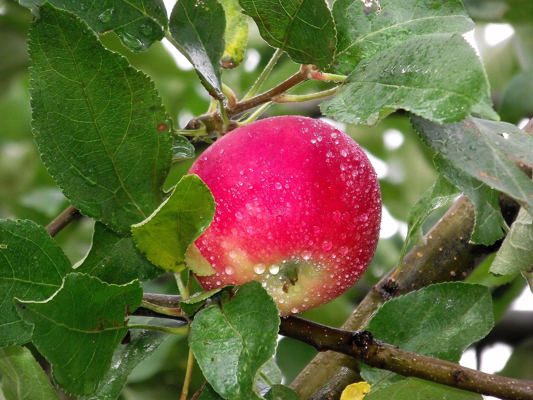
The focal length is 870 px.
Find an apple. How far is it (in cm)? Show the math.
Position in the image: (287, 211)
Opposite edges: (285, 314), (291, 116)
Apparent size = √((291 − 285)² + (314 − 116)²) = 198 px
True size ≈ 7.0 cm
Distance from the camera = focal length × true size / apparent size = 870 × 7.0 / 198 = 30.8 cm
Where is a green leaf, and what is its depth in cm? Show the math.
Position in the image: (95, 123)
Opposite edges: (46, 3), (137, 222)
Apparent size = √((137 − 46)² + (222 − 3)²) = 237 px
True size ≈ 8.2 cm
Distance from the camera = focal length × true size / apparent size = 870 × 8.2 / 237 = 30.1 cm
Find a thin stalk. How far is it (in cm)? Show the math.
Position in the image: (304, 96)
Opposite edges: (273, 101), (336, 91)
Apparent size = √((336 − 273)² + (101 − 91)²) = 64 px
True size ≈ 2.4 cm
Distance from the camera = focal length × true size / apparent size = 870 × 2.4 / 64 = 32.6 cm
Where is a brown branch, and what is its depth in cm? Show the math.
Position in the image: (63, 220)
Opposite edges: (48, 232), (76, 209)
Apparent size = √((76 − 48)² + (232 − 209)²) = 36 px
True size ≈ 1.6 cm
Distance from the camera = focal length × true size / apparent size = 870 × 1.6 / 36 = 38.7 cm
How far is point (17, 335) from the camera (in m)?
0.305
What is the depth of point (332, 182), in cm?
30.9
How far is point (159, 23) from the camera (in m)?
0.321
